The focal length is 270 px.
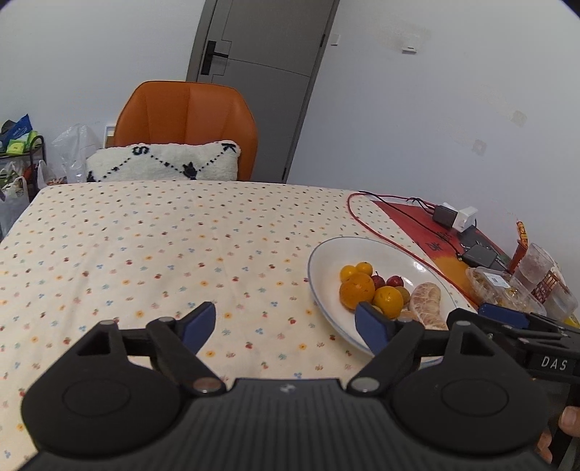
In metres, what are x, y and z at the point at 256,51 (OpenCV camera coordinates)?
(-0.197, -1.245, 1.434)

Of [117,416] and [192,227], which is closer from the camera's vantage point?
[117,416]

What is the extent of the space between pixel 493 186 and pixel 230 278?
3.014 feet

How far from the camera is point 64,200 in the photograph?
0.328m

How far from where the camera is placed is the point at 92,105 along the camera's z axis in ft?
3.974

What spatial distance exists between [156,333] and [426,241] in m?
0.572

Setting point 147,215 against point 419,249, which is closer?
point 147,215

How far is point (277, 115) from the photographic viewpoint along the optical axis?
1776 mm

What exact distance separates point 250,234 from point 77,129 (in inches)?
59.39

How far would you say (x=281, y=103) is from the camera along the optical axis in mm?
1738

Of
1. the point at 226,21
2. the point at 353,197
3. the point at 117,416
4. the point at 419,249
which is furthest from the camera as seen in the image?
the point at 226,21

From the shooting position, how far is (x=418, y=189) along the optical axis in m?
1.035

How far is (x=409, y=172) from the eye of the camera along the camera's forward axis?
107.2 cm

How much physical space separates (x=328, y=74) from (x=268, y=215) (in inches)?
62.16

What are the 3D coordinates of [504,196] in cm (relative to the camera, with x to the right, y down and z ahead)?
(73.8, -15.5, 68.1)

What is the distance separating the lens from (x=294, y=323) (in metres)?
0.269

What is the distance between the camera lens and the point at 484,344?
7.1cm

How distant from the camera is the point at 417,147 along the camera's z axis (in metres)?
1.017

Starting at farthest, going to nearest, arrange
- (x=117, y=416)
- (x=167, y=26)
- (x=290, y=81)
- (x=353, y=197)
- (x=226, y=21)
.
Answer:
(x=290, y=81), (x=226, y=21), (x=167, y=26), (x=353, y=197), (x=117, y=416)

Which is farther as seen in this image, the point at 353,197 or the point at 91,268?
the point at 353,197

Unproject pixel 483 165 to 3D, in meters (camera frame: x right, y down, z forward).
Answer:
(0.703, -0.275, 0.745)

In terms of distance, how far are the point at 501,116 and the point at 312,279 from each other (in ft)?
3.079

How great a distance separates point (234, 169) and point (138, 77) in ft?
3.850
